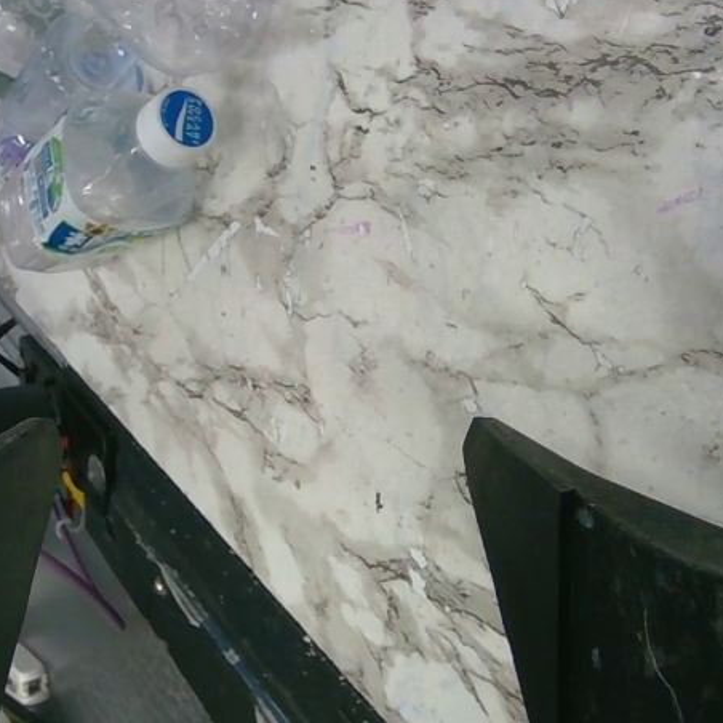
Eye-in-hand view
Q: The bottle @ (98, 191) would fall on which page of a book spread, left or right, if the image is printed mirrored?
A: right
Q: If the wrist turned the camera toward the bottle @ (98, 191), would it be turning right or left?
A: left
